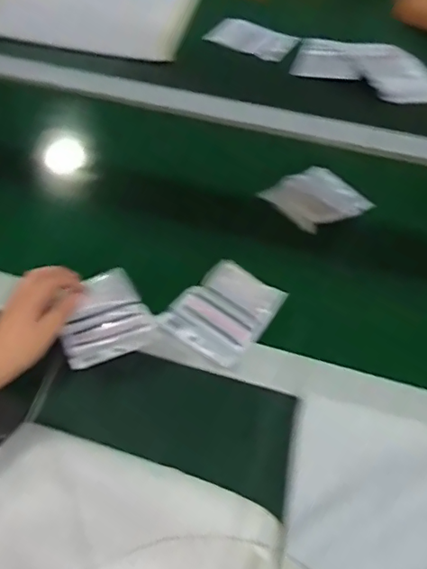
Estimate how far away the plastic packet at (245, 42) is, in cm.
101.2
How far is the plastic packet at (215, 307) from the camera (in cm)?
61.5
